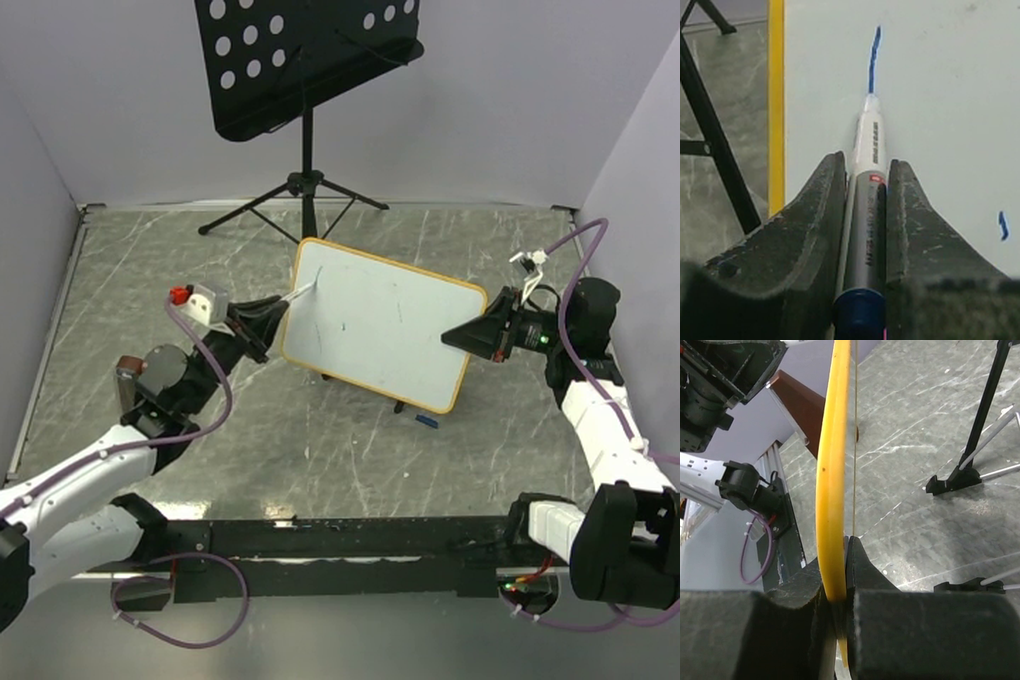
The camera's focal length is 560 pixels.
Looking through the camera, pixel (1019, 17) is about 231 millimetres away.
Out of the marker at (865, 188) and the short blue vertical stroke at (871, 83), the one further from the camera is the short blue vertical stroke.
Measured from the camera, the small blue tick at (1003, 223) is 242 millimetres away.
